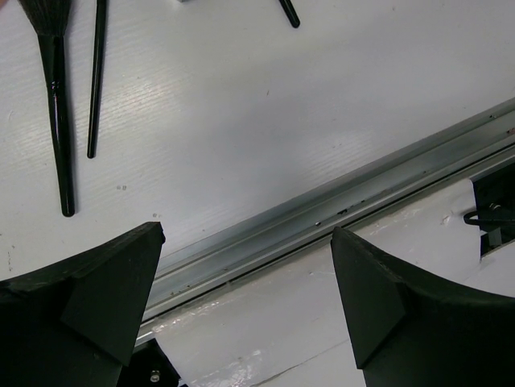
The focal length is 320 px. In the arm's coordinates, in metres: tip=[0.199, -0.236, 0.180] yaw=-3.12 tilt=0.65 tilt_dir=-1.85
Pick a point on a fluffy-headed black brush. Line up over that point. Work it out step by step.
Fluffy-headed black brush: at (47, 15)
Spot straight below the gripper: (213, 169)
Offset right in the image ~ -0.124 m
Offset up in the image ~ 0.126 m
Image right, in the arm's axes = (cos(yaw), sin(yaw)) = (cos(-3.12), sin(-3.12)) = (-1.000, -0.022)
Image up, in the arm's axes = (-sin(yaw), cos(yaw)) = (0.022, -1.000)
Move = offset right * image right + offset up * image up = -0.124 * (-1.000, -0.022) + 0.126 * (0.022, -1.000) = (0.127, -0.123) m
Goal = tip + move = (0.199, -0.236) + (0.127, -0.123) = (0.326, -0.359) m
Length of the move = sqrt(0.127**2 + (-0.123)**2) = 0.177 m
Lined up to begin with (within 0.02 m)? 0.177 >= 0.02, so no
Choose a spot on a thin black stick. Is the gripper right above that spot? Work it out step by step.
Thin black stick: at (100, 23)
Spot straight below the gripper: (213, 169)
Offset right in the image ~ -0.087 m
Offset up in the image ~ 0.124 m
Image right, in the arm's axes = (cos(yaw), sin(yaw)) = (cos(-3.12), sin(-3.12)) = (-1.000, -0.022)
Image up, in the arm's axes = (-sin(yaw), cos(yaw)) = (0.022, -1.000)
Move = offset right * image right + offset up * image up = -0.087 * (-1.000, -0.022) + 0.124 * (0.022, -1.000) = (0.090, -0.122) m
Goal = tip + move = (0.199, -0.236) + (0.090, -0.122) = (0.289, -0.358) m
Length of the move = sqrt(0.090**2 + (-0.122)**2) = 0.152 m
Lined up (within 0.02 m)? 0.152 >= 0.02, so no
